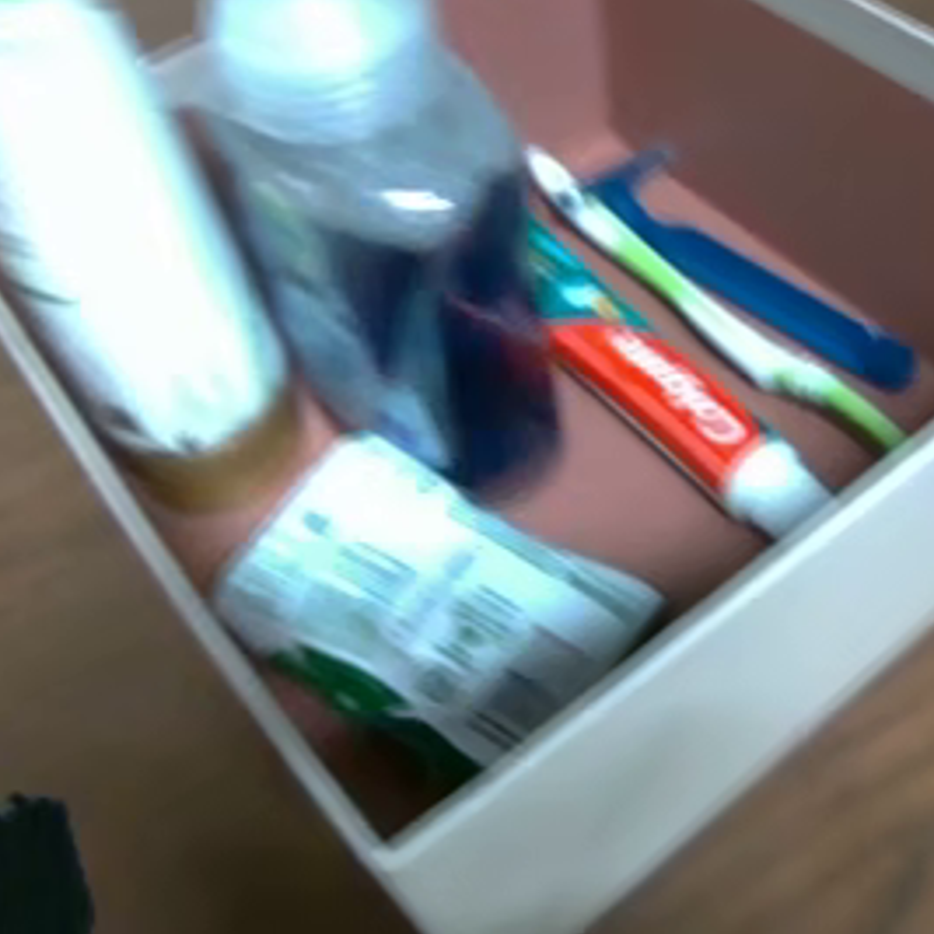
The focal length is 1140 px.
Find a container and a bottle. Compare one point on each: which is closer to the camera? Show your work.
Container: at (900, 176), depth ≈ 27.4 cm
Bottle: at (362, 134), depth ≈ 21.3 cm
Comparison: 21.3 < 27.4
Closer to the camera: bottle
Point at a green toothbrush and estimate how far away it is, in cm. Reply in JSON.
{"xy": [781, 372], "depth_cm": 29.6}
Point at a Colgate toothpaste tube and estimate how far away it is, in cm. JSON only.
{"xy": [690, 414], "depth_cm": 27.8}
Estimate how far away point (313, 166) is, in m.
0.22
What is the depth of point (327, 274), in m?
0.24
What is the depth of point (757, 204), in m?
0.33
